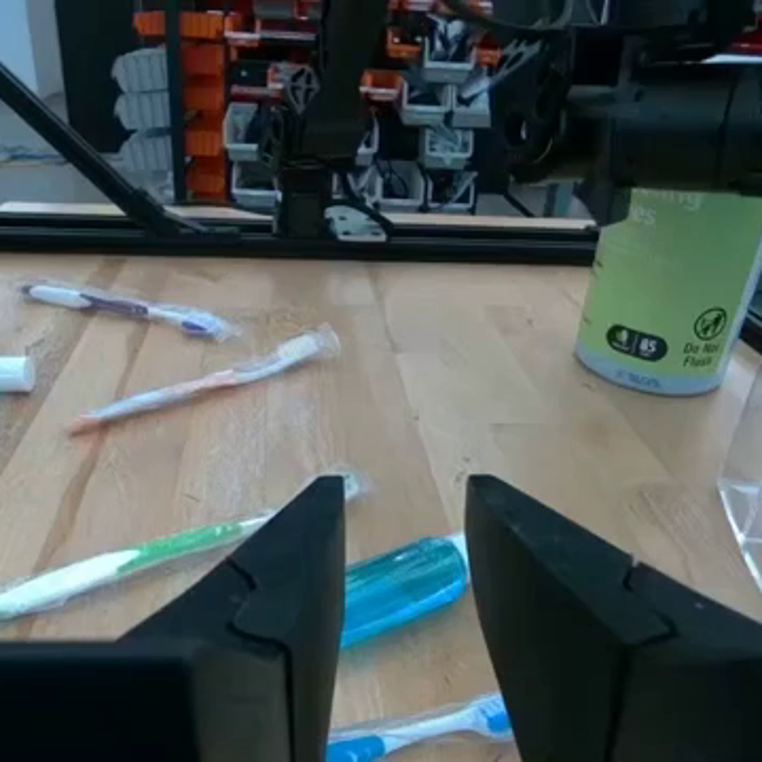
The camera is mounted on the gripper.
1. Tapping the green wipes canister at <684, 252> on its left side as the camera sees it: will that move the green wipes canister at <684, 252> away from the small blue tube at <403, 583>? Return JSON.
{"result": "yes"}
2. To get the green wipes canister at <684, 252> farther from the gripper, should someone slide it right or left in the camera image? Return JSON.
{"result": "right"}
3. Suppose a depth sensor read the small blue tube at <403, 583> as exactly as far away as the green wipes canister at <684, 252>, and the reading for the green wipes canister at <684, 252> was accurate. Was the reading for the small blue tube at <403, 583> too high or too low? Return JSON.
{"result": "too high"}
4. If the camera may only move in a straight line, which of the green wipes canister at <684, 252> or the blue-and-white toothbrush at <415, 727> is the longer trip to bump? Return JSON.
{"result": "the green wipes canister"}
